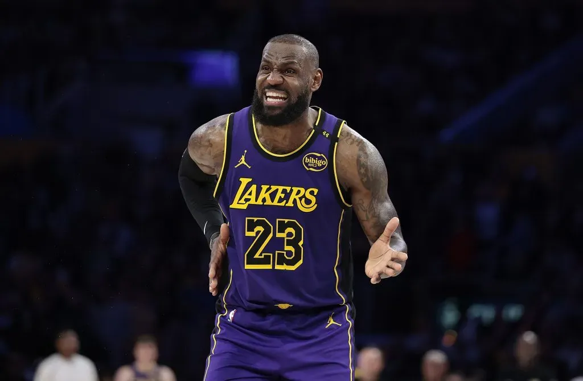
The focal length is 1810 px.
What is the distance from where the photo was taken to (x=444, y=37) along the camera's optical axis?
33.2m

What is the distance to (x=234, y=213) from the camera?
8633 millimetres

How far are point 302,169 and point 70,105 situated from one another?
60.8 ft

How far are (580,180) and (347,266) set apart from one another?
62.0 ft

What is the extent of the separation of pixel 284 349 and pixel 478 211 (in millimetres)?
17681

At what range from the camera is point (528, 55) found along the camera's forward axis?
107ft

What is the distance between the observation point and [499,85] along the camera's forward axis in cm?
3145

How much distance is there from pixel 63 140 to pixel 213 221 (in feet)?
52.9

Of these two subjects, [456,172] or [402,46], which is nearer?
[456,172]

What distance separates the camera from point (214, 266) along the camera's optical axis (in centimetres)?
884

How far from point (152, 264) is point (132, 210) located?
162 centimetres

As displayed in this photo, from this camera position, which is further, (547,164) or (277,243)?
(547,164)

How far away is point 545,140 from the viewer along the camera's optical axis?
94.1 ft

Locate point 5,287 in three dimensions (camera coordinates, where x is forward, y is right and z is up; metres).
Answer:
(21.50, -3.38, -1.15)

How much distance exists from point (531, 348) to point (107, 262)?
611 cm

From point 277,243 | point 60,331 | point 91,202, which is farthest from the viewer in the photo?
point 91,202

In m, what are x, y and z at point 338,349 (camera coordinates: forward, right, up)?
(8.59, 0.22, -0.75)

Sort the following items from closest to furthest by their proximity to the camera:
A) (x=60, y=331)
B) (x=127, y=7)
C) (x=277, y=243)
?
(x=277, y=243), (x=60, y=331), (x=127, y=7)

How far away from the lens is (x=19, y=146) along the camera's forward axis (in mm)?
25516

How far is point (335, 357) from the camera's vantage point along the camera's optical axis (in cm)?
852

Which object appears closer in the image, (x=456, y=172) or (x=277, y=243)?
(x=277, y=243)

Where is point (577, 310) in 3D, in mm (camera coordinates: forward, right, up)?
(23016, 3630, -1517)

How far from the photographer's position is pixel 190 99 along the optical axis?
2744 centimetres
